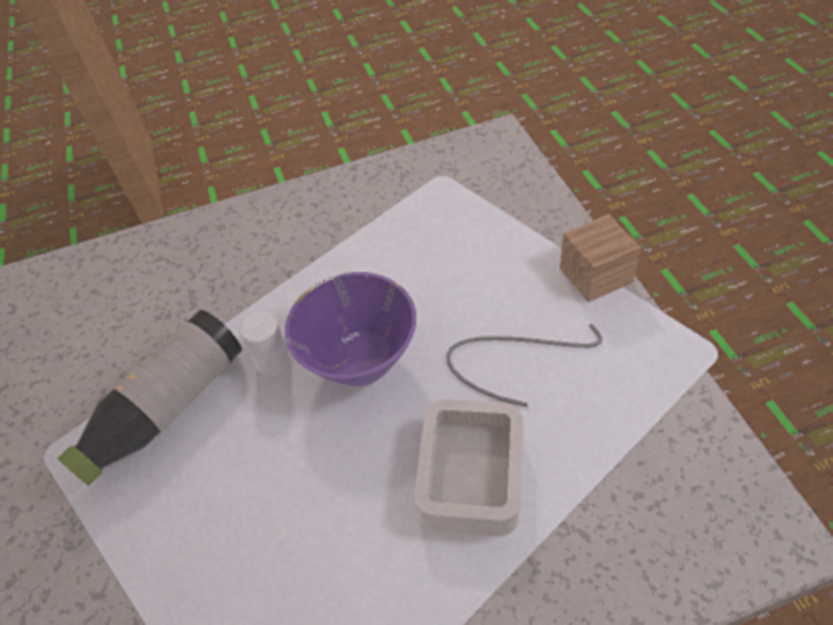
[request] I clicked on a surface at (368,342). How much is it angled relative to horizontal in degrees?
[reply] 0
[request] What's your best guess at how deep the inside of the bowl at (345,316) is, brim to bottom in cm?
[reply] 4.6
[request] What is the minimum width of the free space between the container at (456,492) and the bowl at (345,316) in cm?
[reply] 4.0
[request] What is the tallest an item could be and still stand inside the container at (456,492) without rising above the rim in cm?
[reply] 2.1
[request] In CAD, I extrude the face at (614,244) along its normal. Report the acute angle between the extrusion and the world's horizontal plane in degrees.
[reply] 90
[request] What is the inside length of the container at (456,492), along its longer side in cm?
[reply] 7.0
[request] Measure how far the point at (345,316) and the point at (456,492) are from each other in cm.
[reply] 17.2
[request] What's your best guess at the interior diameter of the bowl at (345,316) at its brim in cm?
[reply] 9.4
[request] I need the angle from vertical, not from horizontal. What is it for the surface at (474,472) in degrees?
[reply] 90
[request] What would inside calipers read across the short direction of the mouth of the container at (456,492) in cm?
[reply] 5.3
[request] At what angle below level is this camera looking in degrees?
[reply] 52
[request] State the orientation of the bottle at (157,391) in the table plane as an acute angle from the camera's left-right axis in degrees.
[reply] 54
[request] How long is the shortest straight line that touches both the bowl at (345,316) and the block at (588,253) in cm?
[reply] 14.2
